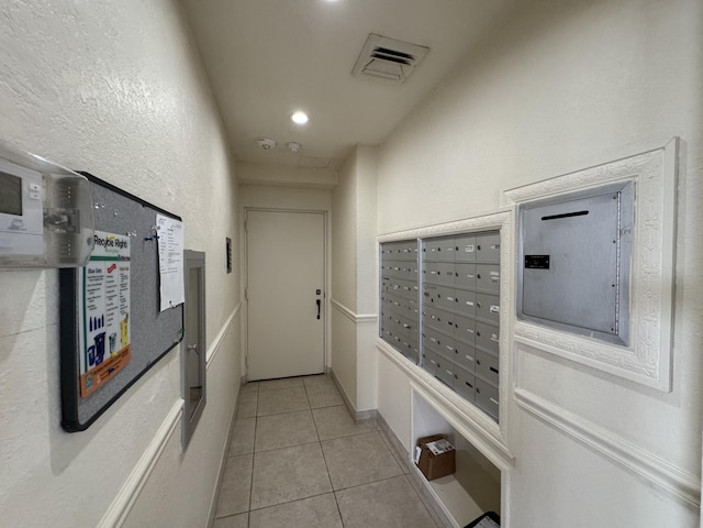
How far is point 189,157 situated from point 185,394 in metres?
0.96

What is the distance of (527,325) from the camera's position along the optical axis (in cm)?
107

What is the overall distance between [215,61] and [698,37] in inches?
69.8

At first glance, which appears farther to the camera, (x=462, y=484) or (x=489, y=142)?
(x=462, y=484)

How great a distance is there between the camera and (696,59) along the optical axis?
66 centimetres

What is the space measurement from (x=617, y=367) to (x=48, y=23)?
4.70 ft

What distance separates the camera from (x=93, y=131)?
0.56m

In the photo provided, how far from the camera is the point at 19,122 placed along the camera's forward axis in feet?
1.28

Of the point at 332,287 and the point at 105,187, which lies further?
the point at 332,287

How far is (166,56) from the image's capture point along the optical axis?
926 millimetres

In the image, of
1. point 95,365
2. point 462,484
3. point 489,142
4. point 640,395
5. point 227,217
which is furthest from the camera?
point 227,217

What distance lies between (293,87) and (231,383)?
7.45ft

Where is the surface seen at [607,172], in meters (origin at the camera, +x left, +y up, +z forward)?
(-0.74, 0.26, 0.81)

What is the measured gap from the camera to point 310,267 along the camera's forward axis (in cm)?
351

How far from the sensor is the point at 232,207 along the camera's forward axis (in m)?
2.56

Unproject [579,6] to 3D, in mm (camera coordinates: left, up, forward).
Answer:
(-724, 818, 897)

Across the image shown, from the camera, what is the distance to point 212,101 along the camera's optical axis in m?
1.67

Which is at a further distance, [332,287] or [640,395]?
[332,287]

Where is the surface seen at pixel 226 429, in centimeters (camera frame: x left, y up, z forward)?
(93, -124, 212)

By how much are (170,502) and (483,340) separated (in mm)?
1338

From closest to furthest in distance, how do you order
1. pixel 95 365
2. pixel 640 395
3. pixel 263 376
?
pixel 95 365, pixel 640 395, pixel 263 376

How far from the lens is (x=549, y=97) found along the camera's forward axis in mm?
993

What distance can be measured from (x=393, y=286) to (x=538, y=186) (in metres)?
1.36
